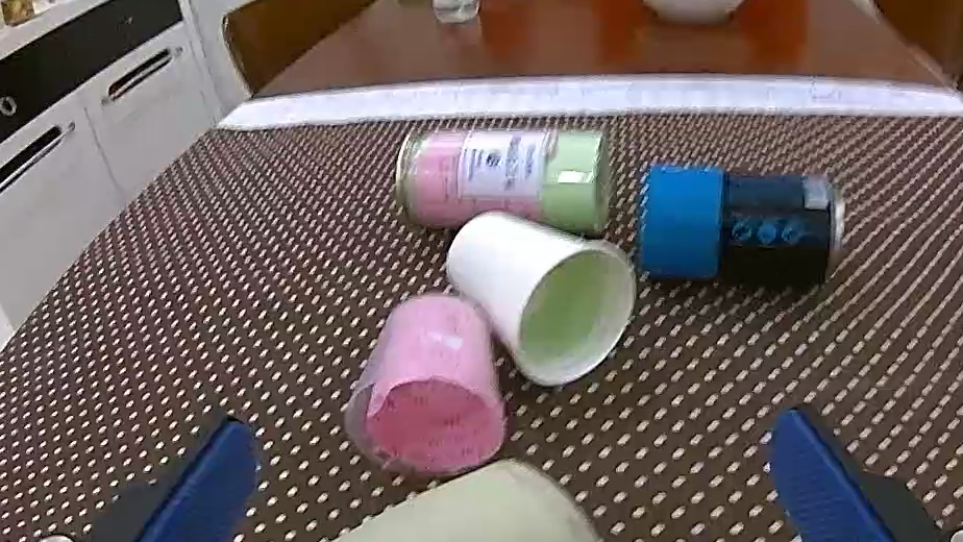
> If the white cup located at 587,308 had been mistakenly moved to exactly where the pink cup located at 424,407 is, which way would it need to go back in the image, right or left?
right
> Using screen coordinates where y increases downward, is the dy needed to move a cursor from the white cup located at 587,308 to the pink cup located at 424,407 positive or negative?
positive
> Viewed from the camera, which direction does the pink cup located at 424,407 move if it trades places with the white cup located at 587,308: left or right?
right
